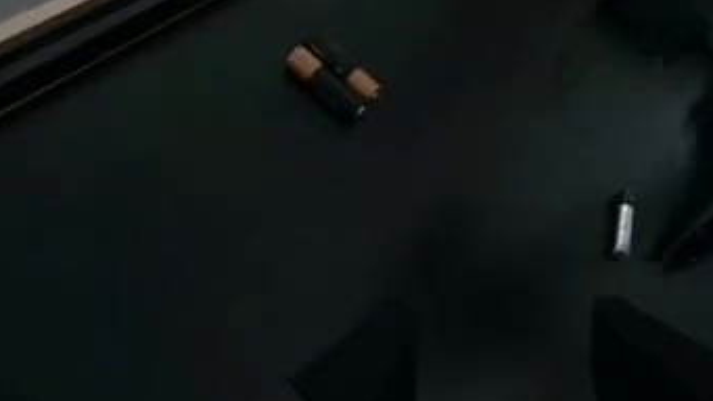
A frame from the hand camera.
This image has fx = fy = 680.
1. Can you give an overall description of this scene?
A dimly lit, dark surface is seen from above, with a pair of batteries lying together near the top and a single silver one off to the right. Dark gripper fingers reach in from the bottom edge, and a pale strip with dark edging crosses the top-left corner.
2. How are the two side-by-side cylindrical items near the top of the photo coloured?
Each is mostly black with a copper-orange band at one end.
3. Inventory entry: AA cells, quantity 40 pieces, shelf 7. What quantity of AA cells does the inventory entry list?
40 pieces
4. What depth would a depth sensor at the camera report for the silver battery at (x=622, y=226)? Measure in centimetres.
39 centimeters
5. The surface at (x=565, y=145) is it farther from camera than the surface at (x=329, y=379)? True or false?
true
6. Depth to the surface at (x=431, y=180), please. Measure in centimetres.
38 centimeters
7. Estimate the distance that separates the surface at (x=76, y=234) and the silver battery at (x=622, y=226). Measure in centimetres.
29 centimeters
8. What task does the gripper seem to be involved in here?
Probably picking up or sorting batteries
